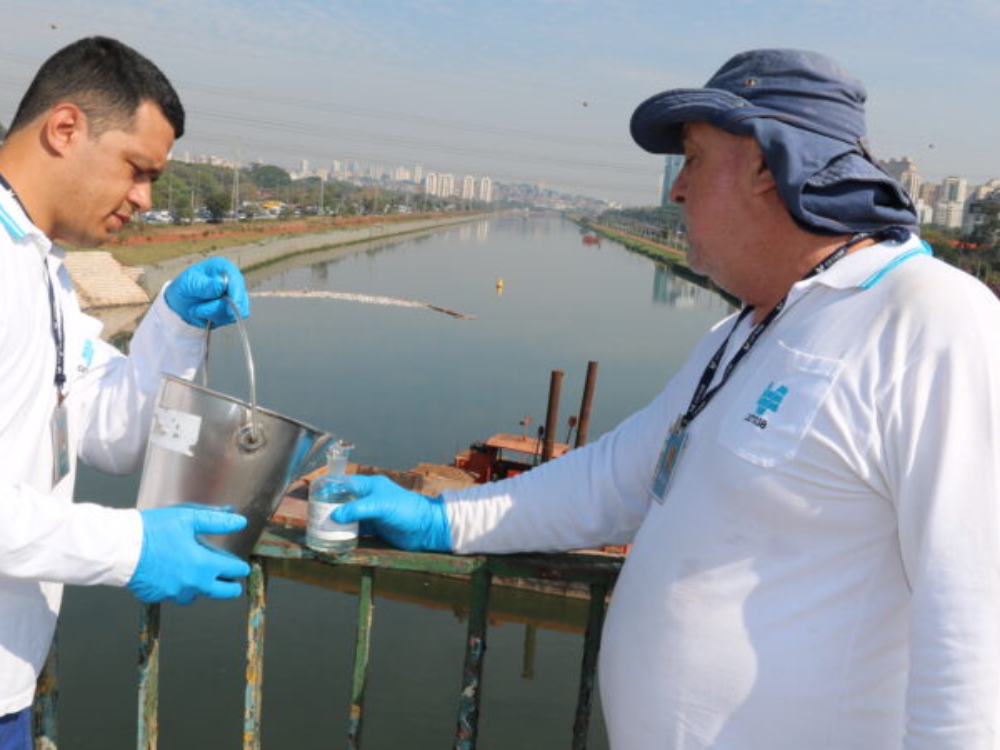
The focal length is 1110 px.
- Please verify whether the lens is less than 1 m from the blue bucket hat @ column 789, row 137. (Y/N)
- N
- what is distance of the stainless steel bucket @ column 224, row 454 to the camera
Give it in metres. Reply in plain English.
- Depth: 1.57 m.
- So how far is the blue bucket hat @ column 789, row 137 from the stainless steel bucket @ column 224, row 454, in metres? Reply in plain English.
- Approximately 0.88 m.
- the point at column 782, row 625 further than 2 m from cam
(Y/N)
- N
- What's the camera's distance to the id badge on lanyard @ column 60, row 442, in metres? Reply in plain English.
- Depth: 1.56 m.
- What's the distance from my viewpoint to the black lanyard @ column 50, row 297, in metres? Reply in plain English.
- Estimated at 1.52 m.
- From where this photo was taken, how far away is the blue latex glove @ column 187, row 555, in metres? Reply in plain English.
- 1.53 m from the camera.
